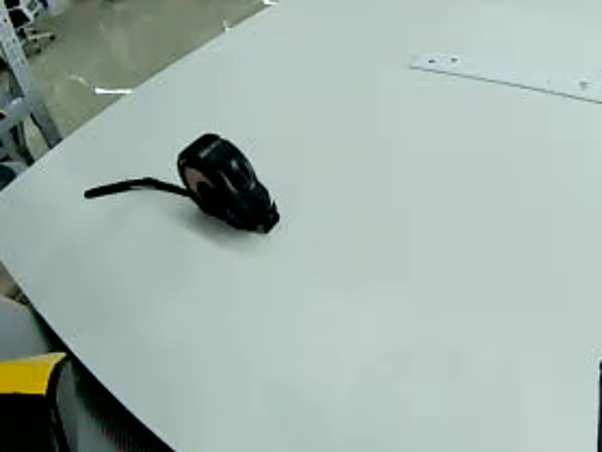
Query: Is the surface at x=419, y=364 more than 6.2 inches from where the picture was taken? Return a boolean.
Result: true
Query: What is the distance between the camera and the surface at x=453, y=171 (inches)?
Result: Close to 18.2 inches.
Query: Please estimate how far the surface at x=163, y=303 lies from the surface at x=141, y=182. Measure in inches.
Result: I get 7.8 inches.
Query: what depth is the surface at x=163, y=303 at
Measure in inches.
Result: Looks like 16.2 inches.
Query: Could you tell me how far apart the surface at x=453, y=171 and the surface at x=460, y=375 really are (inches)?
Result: Just about 9.1 inches.
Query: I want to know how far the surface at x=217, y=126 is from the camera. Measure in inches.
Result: Approximately 24.3 inches.
